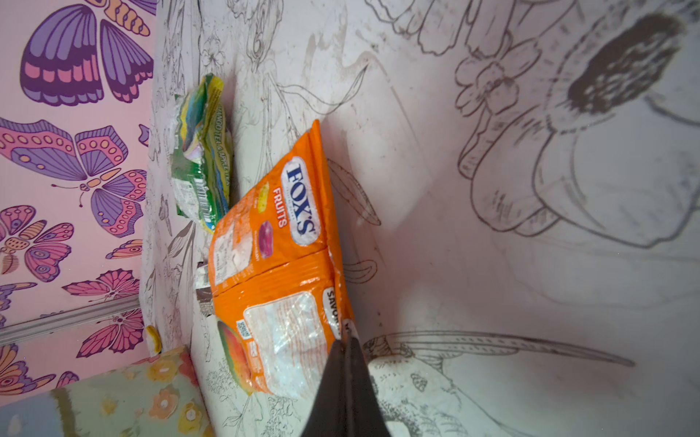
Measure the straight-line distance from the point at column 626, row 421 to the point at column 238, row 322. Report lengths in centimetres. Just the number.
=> 17.1
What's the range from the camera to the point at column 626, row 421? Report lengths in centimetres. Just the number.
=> 6.9
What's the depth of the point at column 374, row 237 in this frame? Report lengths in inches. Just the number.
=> 4.9
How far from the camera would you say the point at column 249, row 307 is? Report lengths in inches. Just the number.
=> 5.8
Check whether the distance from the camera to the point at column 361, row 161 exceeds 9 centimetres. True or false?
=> True
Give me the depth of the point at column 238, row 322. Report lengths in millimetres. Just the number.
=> 158
